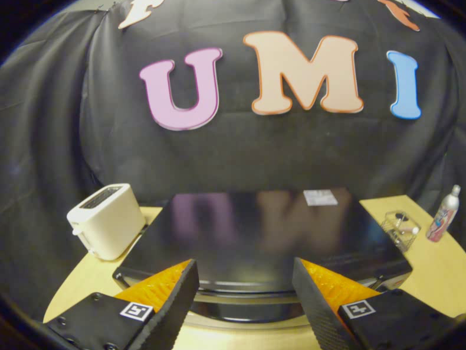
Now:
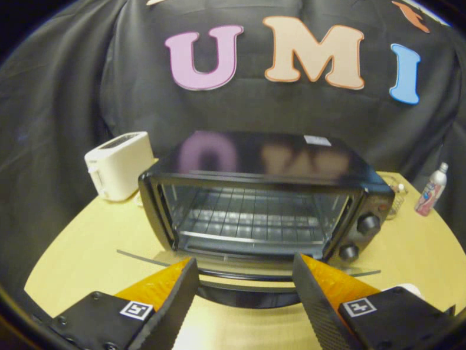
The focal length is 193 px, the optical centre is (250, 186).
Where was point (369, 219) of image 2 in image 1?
hidden
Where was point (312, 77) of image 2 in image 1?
[306, 105]
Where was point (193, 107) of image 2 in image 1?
[177, 149]
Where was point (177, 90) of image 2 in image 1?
[158, 131]
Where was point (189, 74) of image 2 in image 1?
[169, 112]
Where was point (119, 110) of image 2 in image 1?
[101, 155]
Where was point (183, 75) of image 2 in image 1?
[163, 113]
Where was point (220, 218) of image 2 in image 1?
hidden
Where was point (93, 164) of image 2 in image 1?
[76, 225]
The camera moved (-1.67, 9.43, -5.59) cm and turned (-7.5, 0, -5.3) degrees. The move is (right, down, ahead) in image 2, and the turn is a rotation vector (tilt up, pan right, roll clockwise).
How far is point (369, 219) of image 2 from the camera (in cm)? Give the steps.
Same point in image 1: hidden, so can't triangulate
Depth by eye ≈ 22.5 cm
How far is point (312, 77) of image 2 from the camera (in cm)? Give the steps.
Same point in image 1: (306, 105)
Lens distortion: too large to triangulate
Depth by eye ≈ 53.7 cm
